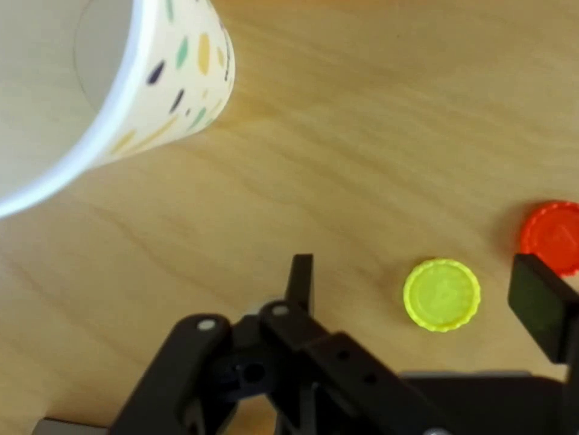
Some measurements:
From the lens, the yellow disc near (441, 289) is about 7.5in away.
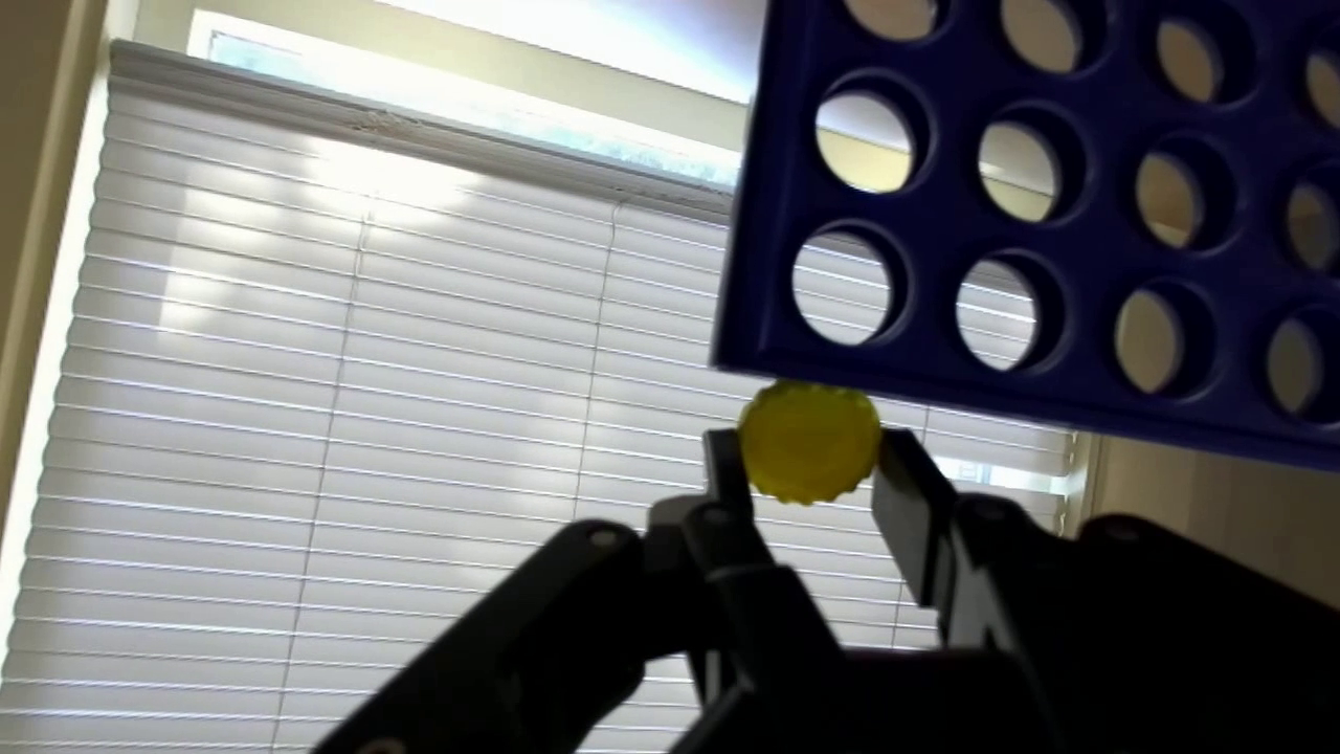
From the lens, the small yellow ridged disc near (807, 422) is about 6.2in away.
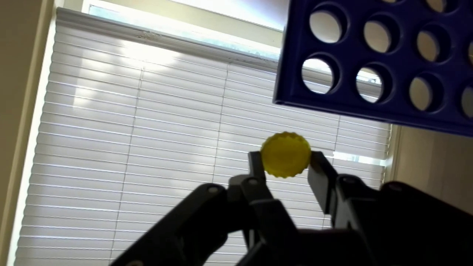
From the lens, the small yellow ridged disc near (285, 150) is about 6.0in away.
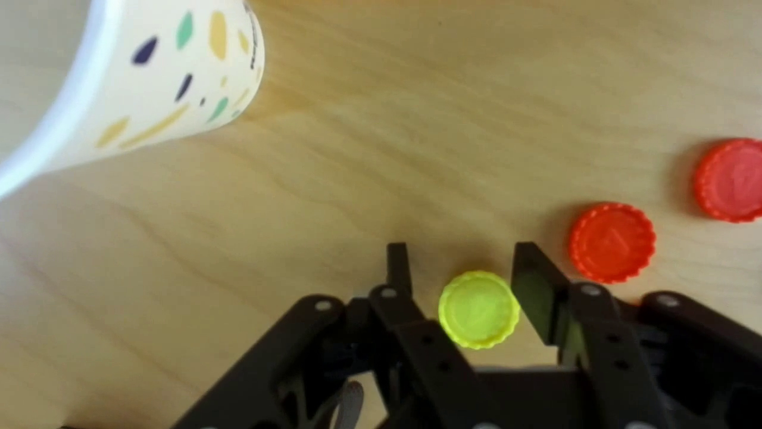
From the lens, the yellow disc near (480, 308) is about 7.0in away.
